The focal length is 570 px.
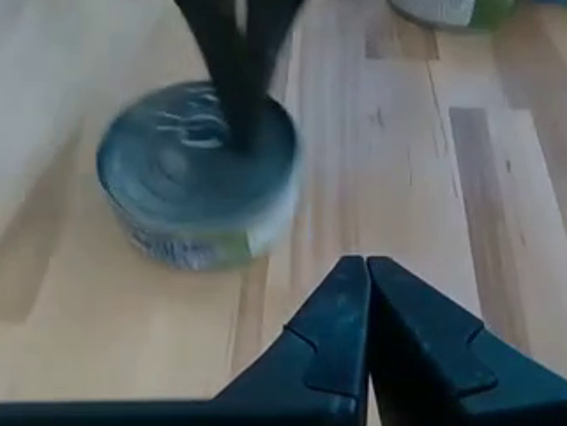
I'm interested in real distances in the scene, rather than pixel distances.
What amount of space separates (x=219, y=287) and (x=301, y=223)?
46mm

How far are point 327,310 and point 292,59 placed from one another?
0.887 feet

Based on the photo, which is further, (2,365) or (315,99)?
(315,99)

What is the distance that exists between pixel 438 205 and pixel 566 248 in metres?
0.058

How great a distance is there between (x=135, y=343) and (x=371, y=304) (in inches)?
6.47

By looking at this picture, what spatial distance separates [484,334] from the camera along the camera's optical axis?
0.072m

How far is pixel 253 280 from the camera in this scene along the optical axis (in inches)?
9.56

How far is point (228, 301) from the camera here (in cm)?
23.7

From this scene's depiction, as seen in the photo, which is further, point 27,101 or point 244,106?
point 27,101

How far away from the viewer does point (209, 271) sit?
9.69 inches

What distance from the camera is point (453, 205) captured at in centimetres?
26.1

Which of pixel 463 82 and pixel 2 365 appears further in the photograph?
pixel 463 82

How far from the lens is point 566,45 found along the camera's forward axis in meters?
0.329

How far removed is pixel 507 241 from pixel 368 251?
0.062 metres

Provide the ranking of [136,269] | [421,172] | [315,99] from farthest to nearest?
1. [315,99]
2. [421,172]
3. [136,269]

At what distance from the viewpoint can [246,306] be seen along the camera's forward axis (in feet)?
0.773

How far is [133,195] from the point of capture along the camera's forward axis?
0.234 m

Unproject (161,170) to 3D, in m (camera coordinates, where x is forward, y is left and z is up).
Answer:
(0.242, 0.050, 0.018)

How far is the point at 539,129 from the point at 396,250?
0.110 meters

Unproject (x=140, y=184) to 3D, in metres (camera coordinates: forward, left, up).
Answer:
(0.237, 0.058, 0.012)

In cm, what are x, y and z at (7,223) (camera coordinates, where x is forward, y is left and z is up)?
(26.6, 12.4, -0.4)

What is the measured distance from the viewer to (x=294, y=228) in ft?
0.845

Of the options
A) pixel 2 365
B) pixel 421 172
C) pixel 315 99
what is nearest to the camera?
pixel 2 365
